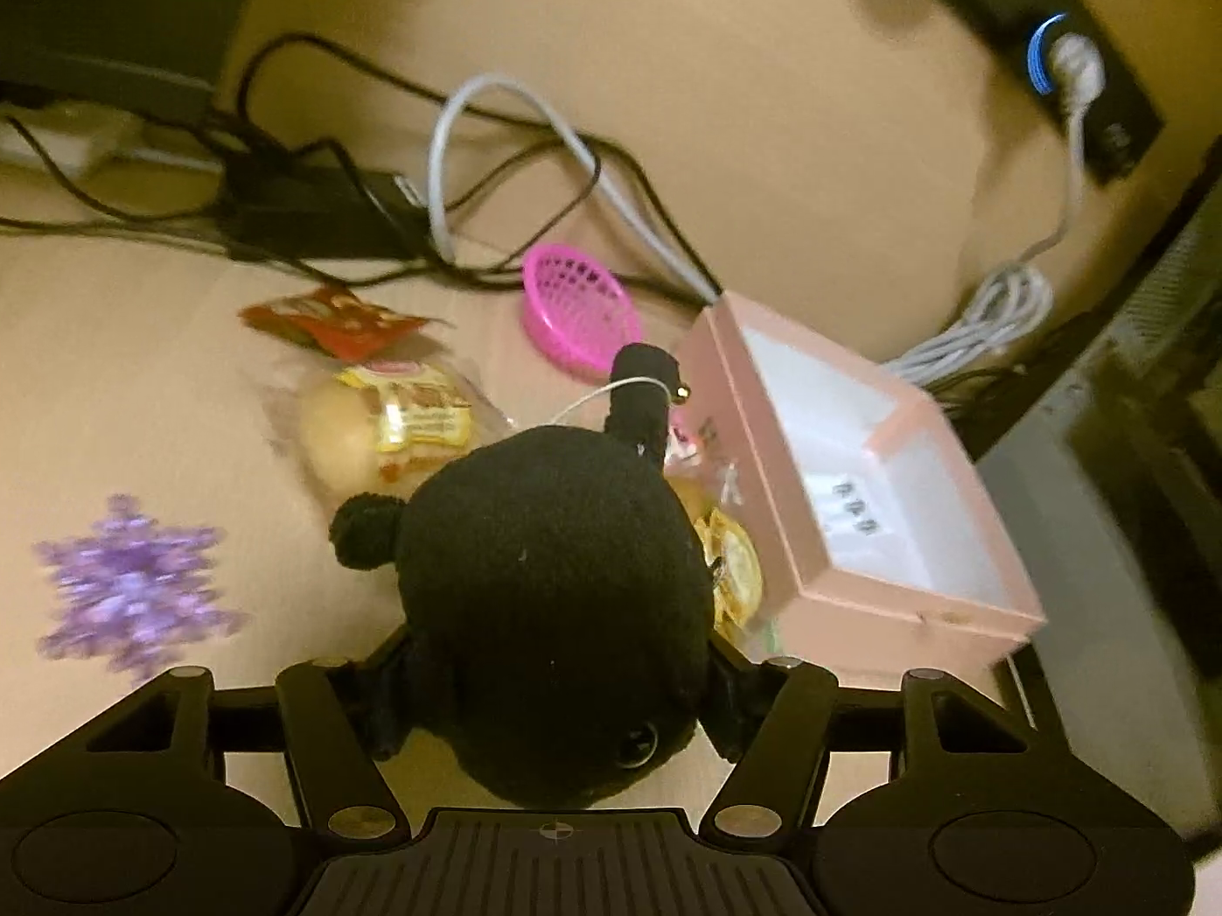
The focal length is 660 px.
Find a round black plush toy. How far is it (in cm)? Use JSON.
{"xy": [552, 614], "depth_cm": 11.1}
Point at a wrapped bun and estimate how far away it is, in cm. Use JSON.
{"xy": [387, 431], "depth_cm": 21.5}
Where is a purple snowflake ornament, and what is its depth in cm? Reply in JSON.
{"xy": [130, 586], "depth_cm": 17.3}
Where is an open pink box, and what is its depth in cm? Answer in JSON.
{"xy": [860, 492], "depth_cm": 39.3}
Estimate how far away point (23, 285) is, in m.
0.21
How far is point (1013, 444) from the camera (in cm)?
40.4
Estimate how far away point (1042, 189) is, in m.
0.36
